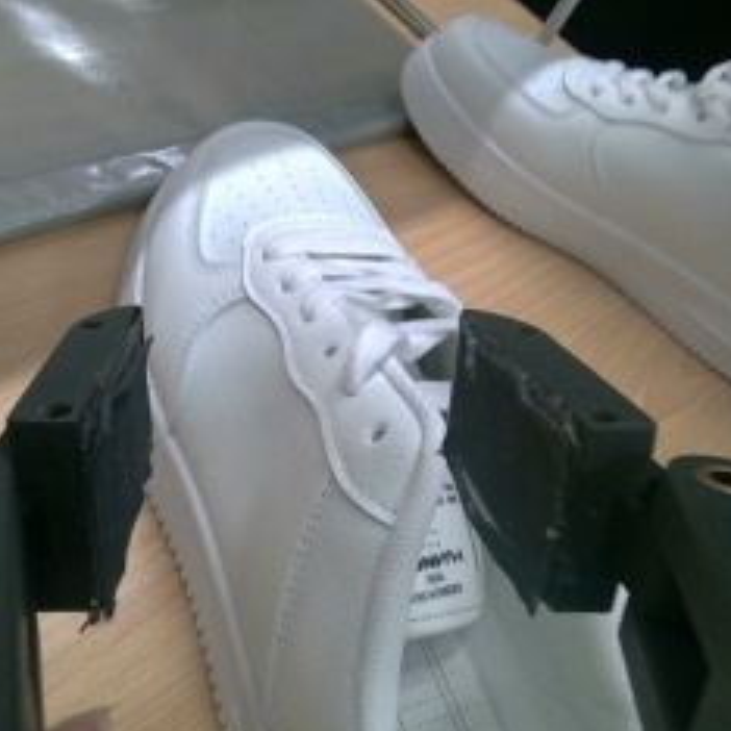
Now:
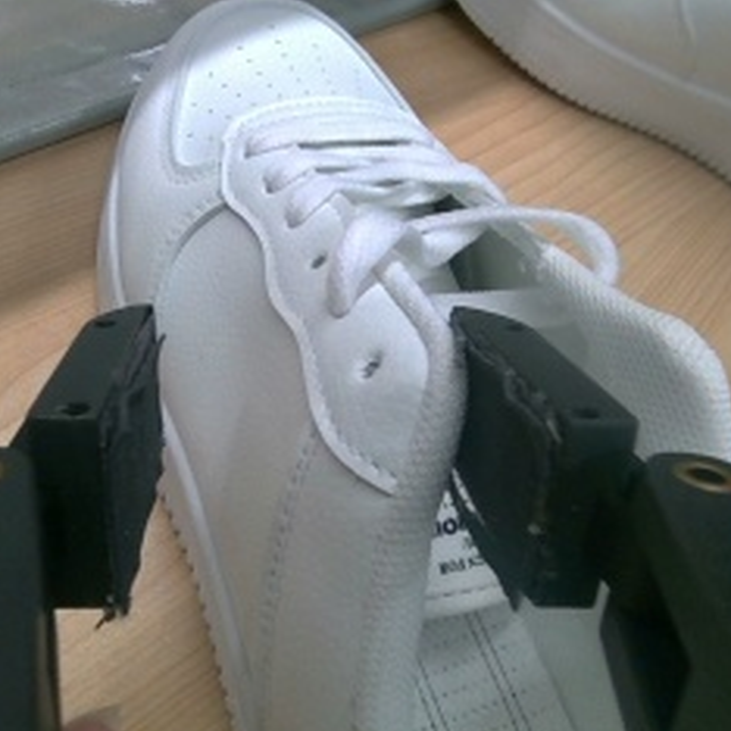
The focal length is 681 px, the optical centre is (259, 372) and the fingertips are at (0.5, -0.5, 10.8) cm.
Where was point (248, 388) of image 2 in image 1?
[269, 447]
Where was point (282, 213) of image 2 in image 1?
[297, 310]
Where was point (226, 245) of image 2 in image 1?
[248, 330]
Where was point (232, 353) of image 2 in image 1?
[253, 417]
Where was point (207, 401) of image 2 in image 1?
[229, 456]
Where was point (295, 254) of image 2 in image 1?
[310, 343]
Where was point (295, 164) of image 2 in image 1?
[307, 270]
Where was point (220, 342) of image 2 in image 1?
[243, 408]
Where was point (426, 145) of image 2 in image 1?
[403, 262]
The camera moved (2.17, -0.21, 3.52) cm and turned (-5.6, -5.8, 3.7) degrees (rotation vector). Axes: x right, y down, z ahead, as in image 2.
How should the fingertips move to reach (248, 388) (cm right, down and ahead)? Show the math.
Same point in image 1: (269, 447)
Lens distortion: small
With the camera's turn undone = (269, 447) rotated by (5.6, 5.8, -3.7) degrees = (341, 377)
Disparity in x = 341 - 248 = 93 px
Pixels from centre = 341 - 259 = 82 px
Depth = (focal length · move right - pixels from centre · move ahead) / disparity = (681 · 2.17 - 82 · 3.52) / 93 = (1477.77 - 288.64) / 93 = 1189.13 / 93 = 12.8 cm
Right of the camera = (x - centre x) · depth / focal length = (248 - 259) · 12.8 / 681 = -0.2 cm
Down from the camera = (y - centre y) · depth / focal length = (388 - 372) · 12.8 / 681 = 0.3 cm
Offset = (right, down, depth) - fingertips = (-0.2, 0.3, 12.8) - (0.5, -0.5, 10.8) = (-0.7, 0.8, 2.0) cm
Is that point where the fingertips would close? no
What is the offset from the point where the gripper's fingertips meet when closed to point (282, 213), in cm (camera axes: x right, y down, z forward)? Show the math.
Same point in image 1: (297, 310)
Lens distortion: small
With the camera's turn undone = (297, 310) rotated by (5.6, 5.8, -3.7) degrees = (361, 236)
Disparity in x = 361 - 282 = 79 px
Pixels from centre = 361 - 259 = 102 px
Depth = (focal length · move right - pixels from centre · move ahead) / disparity = (681 · 2.17 - 102 · 3.52) / 79 = (1477.77 - 359.04) / 79 = 1118.73 / 79 = 14.2 cm
Right of the camera = (x - centre x) · depth / focal length = (282 - 259) · 14.2 / 681 = 0.5 cm
Down from the camera = (y - centre y) · depth / focal length = (213 - 372) · 14.2 / 681 = -3.3 cm
Offset = (right, down, depth) - fingertips = (0.5, -3.3, 14.2) - (0.5, -0.5, 10.8) = (0.0, -2.8, 3.4) cm
Is that point where the fingertips would close? no
